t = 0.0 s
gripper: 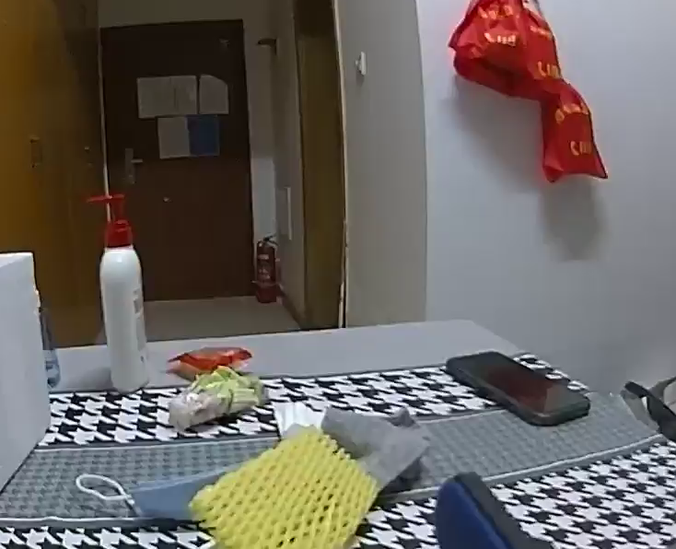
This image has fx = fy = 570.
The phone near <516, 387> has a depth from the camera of 53.7 centimetres.
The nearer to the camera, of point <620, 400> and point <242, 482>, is point <242, 482>.
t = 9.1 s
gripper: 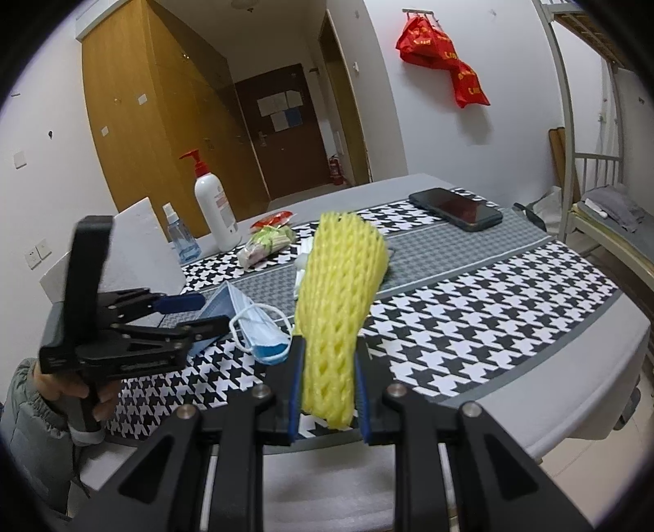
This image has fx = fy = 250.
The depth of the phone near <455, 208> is 33.1 centimetres.
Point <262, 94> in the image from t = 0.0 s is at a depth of 395.4 centimetres.
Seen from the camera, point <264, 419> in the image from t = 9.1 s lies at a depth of 6.9 centimetres.
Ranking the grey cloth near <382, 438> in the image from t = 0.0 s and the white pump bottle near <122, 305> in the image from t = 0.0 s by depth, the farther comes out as the white pump bottle.
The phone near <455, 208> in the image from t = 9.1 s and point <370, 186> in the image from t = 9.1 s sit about 26.2 centimetres from each other.
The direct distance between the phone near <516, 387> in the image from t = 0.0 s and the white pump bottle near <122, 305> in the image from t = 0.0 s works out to 39.8 centimetres.
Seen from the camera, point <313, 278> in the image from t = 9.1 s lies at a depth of 12.6 centimetres.
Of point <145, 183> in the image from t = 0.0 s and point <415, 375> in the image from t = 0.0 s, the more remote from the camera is point <145, 183> in the image from t = 0.0 s.
